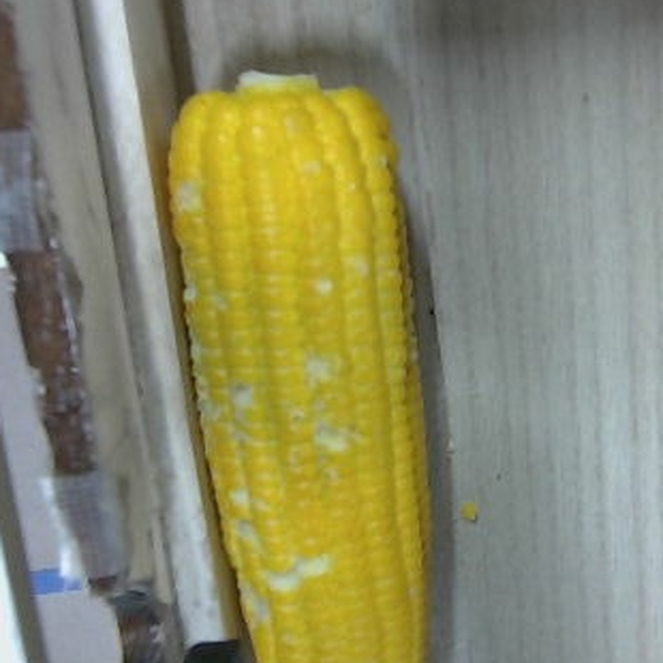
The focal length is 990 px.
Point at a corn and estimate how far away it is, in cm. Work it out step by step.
Pixel: (289, 227)
Opposite edges: (208, 456), (422, 430)
Apparent span = sqrt((422 - 208)**2 + (456 - 430)**2) = 216 px
Physical span ~ 4.8 cm
Distance from the camera = focal length * physical span / apparent span = 990 * 4.8 / 216 = 22.0 cm
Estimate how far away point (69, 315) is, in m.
0.177
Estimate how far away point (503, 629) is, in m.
0.282
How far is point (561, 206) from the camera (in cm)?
25.9
